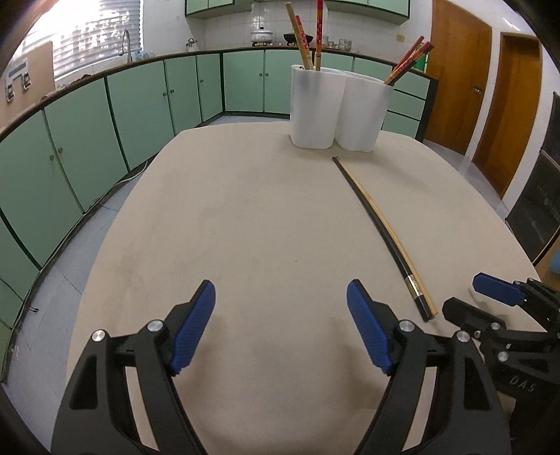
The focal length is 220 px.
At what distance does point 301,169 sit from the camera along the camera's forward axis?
0.26m

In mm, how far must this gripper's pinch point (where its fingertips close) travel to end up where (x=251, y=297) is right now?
24

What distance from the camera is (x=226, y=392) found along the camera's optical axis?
93 millimetres

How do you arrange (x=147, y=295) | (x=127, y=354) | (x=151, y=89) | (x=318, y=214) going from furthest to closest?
1. (x=151, y=89)
2. (x=318, y=214)
3. (x=147, y=295)
4. (x=127, y=354)

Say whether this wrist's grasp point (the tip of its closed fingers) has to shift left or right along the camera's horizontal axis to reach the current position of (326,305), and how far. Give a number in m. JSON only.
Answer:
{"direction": "right", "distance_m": 0.030}

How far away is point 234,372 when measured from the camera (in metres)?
0.10

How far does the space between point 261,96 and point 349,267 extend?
2.20 meters

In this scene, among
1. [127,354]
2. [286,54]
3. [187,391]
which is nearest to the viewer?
[127,354]

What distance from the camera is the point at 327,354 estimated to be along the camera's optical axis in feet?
0.37

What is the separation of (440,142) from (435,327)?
2.93 metres

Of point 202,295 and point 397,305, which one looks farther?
point 397,305

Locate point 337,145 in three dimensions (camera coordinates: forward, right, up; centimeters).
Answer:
(31.8, 9.0, 13.4)

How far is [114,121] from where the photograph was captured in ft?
2.84

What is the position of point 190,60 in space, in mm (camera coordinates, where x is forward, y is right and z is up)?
(1243, -745, 1391)

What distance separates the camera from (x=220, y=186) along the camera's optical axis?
0.23 metres

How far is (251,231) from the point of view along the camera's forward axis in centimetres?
18.0

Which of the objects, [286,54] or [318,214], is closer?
[318,214]

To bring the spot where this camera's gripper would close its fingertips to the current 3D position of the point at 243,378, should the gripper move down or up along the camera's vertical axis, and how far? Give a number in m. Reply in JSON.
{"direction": "down", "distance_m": 0.050}

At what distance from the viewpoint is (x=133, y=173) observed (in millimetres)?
1170

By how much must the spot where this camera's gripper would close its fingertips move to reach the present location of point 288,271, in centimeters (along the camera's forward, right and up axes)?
(2.3, 0.5, 0.4)

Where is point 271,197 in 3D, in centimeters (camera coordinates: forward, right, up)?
(21.4, -1.0, 3.2)

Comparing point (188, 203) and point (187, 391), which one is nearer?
point (187, 391)

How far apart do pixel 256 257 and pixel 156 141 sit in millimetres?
1559

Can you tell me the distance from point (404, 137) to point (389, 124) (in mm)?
1697

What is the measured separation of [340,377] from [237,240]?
127 mm

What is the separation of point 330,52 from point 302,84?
1832 mm

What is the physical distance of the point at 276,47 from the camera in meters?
1.46
